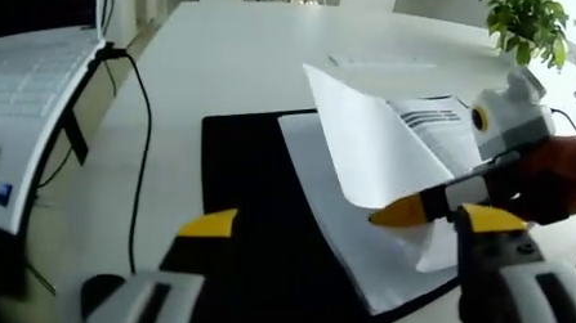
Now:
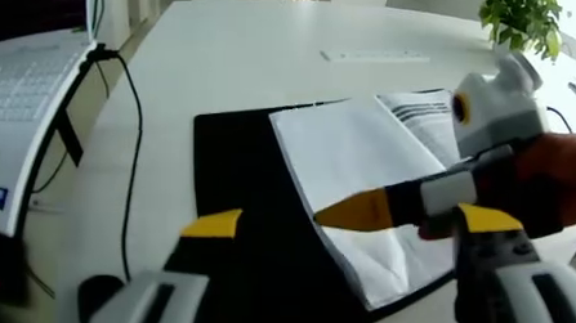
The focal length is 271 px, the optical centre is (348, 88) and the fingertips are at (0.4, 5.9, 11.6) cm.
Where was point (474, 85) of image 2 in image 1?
[490, 100]
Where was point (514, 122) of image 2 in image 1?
[525, 128]
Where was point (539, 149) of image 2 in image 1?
[545, 151]
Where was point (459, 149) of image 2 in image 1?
[480, 154]
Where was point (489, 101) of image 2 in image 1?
[503, 112]
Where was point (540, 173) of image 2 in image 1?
[545, 171]
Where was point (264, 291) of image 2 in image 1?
[268, 293]
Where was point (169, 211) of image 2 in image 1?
[176, 211]
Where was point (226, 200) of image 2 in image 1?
[230, 200]
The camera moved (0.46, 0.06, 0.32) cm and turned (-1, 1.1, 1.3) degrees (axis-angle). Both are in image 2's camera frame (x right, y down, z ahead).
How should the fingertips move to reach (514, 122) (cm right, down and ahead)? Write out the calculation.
Match in image 1: (525, 128)
Lens distortion: too large to triangulate
Depth ≈ 16.4 cm
Right of the camera ≈ 11.7 cm
Down from the camera ≈ 2.4 cm
Offset = (right, down, depth) - fingertips = (11.7, 2.4, 16.4) - (0.4, 5.9, 11.6) = (11.3, -3.5, 4.8) cm
If I closed now, would that point be between the fingertips? no
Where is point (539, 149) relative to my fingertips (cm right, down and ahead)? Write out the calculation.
Match in image 1: (545, 151)
Lens distortion: too large to triangulate
Depth ≈ 15.1 cm
Right of the camera ≈ 13.3 cm
Down from the camera ≈ 4.3 cm
Offset = (right, down, depth) - fingertips = (13.3, 4.3, 15.1) - (0.4, 5.9, 11.6) = (12.9, -1.6, 3.5) cm
If I closed now, would that point be between the fingertips? no
